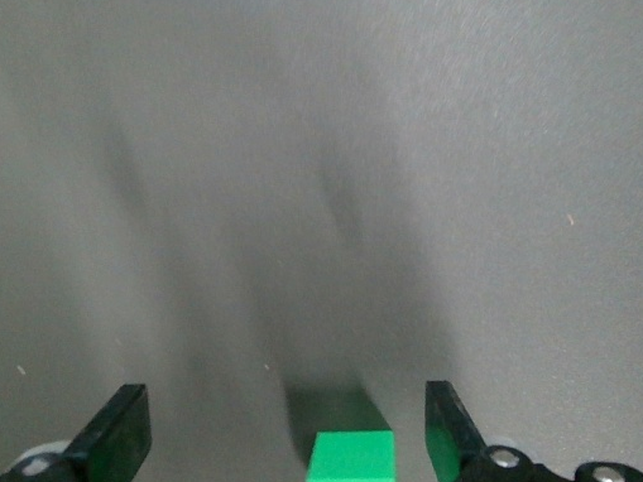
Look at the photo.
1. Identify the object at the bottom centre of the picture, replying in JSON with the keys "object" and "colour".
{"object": "block", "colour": "green"}
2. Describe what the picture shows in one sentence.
A bright green block sits on a plain grey surface between the two open black fingers of a gripper, with soft shadows falling across the surface.
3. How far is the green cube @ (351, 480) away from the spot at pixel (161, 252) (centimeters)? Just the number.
12.5
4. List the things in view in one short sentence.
In view are a green block, two black gripper fingers and a grey surface with a few tiny pale specks.
